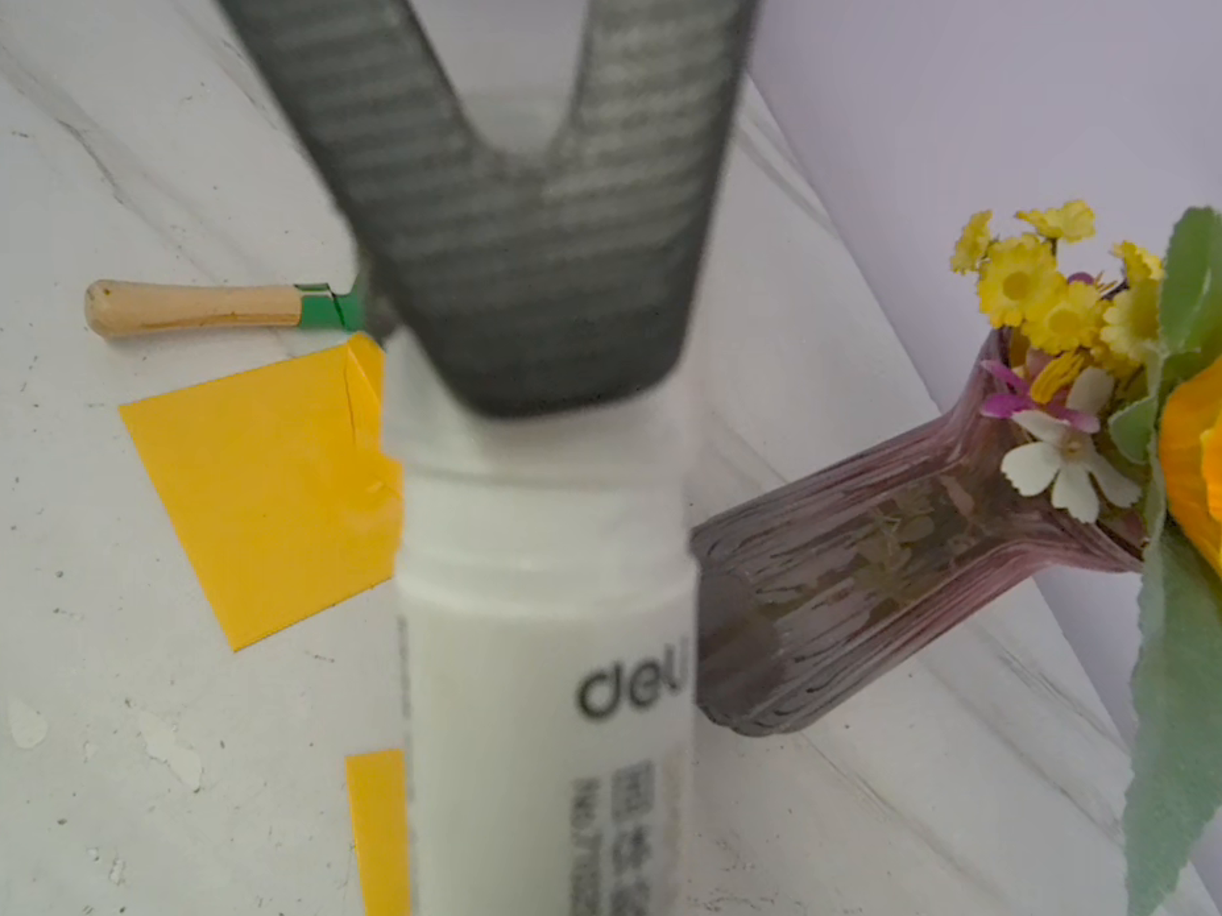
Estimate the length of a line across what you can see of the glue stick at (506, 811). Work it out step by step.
Actual size ≈ 2.4 cm
Opposite edges: (408, 814), (689, 806)
Size in the image = √((689 - 408)² + (814 - 806)²) = 281 px
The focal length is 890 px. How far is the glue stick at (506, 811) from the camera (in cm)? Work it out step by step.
Depth = focal length × actual size / size in the image = 890 × 2.4 / 281 = 7.6 cm
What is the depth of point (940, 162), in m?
0.63
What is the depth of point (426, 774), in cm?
7.3
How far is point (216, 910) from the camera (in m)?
0.31
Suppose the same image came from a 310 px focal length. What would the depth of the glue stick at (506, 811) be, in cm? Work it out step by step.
Depth = focal length × actual size / size in the image = 310 × 2.4 / 281 = 2.6 cm
